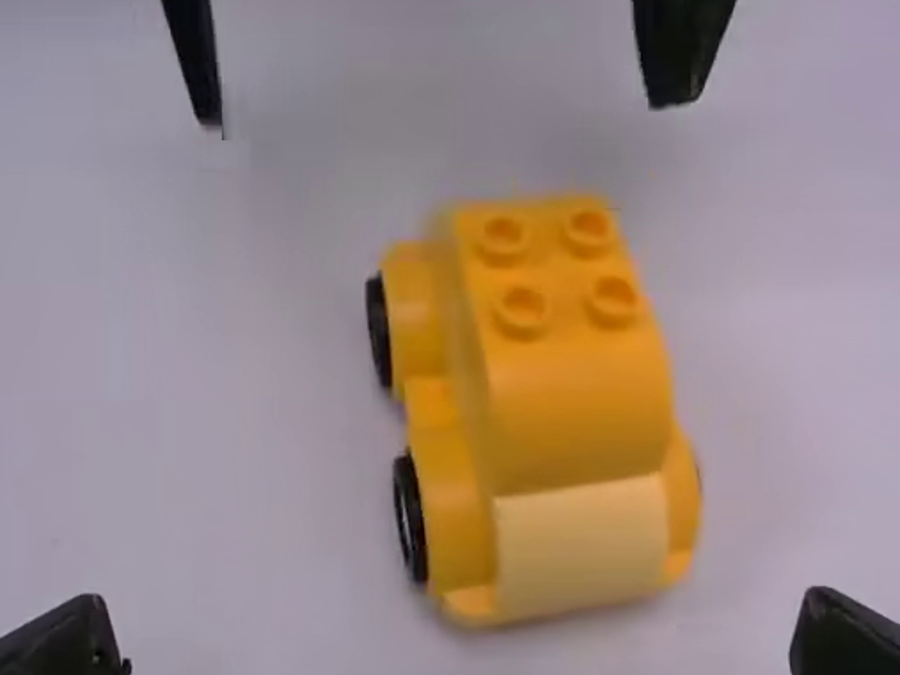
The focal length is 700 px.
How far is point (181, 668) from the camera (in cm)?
14.2
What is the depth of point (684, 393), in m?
0.186
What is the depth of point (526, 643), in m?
0.149
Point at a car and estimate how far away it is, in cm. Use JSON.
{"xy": [565, 395], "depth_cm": 12.2}
